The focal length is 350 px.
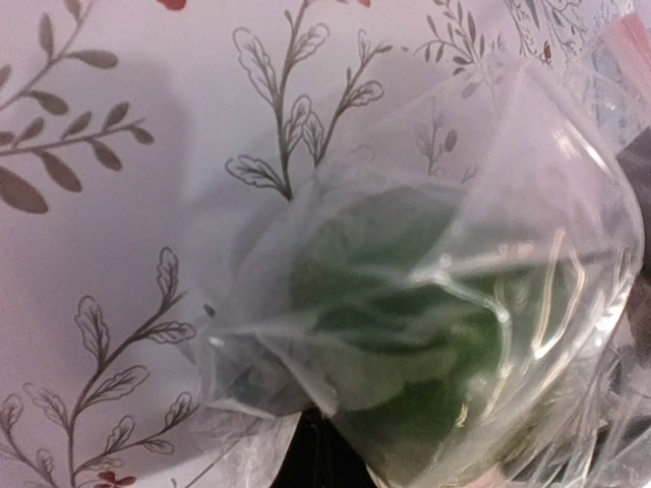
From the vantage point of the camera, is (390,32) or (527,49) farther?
(527,49)

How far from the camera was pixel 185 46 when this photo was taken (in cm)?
5.5

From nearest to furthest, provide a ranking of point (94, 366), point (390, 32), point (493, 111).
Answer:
point (94, 366), point (390, 32), point (493, 111)

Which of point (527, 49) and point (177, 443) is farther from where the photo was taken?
point (527, 49)

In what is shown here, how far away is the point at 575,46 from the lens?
16.1 centimetres

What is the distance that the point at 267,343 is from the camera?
0.269 ft

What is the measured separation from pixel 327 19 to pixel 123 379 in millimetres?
94

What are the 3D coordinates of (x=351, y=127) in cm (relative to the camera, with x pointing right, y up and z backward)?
(0.7, 2.7, -8.1)

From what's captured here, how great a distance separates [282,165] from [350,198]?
0.067 ft

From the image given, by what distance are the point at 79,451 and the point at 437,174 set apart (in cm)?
12.4

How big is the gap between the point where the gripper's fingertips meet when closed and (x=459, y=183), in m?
0.082

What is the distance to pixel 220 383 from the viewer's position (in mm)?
79

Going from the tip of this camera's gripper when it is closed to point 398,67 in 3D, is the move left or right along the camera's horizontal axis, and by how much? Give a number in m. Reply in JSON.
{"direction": "right", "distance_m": 0.020}

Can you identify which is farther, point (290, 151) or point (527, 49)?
point (527, 49)

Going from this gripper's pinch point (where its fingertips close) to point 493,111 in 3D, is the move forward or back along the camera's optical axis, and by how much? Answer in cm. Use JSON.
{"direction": "forward", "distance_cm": 1.9}

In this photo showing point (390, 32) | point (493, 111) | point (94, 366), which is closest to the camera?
point (94, 366)

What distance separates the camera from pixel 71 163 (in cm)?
5.0

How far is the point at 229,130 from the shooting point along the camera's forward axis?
0.065m

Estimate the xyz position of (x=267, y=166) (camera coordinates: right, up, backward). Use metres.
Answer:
(-0.012, 0.015, -0.072)

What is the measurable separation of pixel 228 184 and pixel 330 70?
0.035 m

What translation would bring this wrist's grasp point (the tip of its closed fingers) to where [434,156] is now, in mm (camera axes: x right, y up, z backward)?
(32, 77, -3)

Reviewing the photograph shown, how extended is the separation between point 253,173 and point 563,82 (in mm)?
186

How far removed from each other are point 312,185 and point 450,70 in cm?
6.2

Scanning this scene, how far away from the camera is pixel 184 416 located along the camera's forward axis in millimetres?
76

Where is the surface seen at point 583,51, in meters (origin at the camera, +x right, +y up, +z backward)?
(0.184, 0.132, -0.172)

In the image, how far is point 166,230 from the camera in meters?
0.063

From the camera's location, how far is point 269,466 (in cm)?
9.8
